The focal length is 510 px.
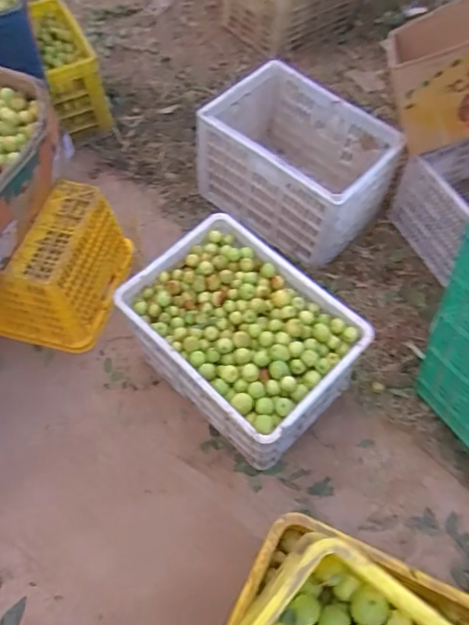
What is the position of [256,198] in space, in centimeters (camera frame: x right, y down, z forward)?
(6.5, -33.3, 150.9)

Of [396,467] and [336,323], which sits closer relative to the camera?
[336,323]

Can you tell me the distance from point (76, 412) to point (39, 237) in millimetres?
445

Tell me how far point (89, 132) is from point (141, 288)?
90.4 cm

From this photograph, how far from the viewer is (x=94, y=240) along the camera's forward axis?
1.314 metres

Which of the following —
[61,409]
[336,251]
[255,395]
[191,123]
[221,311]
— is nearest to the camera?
[255,395]

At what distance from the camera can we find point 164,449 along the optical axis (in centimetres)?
125.5

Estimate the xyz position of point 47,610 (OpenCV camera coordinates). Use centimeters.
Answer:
(-40.0, 64.1, 107.2)

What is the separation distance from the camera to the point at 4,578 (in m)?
1.097

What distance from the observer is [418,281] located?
152.2cm

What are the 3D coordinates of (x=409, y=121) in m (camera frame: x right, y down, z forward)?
(0.444, -0.482, 1.306)

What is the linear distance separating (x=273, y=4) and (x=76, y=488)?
1877 millimetres

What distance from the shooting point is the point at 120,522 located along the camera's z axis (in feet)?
3.838

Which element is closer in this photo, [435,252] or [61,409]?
[61,409]

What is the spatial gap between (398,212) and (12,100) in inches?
44.71

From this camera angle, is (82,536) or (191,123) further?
(191,123)

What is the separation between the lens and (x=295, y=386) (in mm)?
1020

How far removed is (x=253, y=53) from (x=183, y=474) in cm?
185.3

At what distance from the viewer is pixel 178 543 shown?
1.141 meters

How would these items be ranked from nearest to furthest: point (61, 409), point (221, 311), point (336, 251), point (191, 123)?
point (221, 311)
point (61, 409)
point (336, 251)
point (191, 123)

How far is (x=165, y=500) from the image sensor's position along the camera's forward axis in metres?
1.190

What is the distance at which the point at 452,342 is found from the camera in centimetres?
117.1

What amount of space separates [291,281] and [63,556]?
2.647 ft
